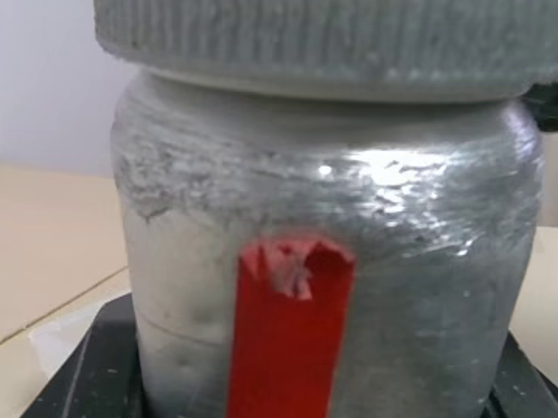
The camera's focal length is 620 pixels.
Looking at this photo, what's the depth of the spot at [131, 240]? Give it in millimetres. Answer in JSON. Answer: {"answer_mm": 62}
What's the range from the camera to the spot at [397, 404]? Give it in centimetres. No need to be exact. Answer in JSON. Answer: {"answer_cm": 6}
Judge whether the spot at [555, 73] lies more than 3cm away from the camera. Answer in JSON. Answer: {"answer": true}
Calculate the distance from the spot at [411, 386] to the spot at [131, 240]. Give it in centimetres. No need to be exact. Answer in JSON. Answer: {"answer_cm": 3}
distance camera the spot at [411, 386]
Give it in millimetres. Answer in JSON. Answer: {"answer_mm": 58}
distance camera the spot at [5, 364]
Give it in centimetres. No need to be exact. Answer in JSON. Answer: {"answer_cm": 30}
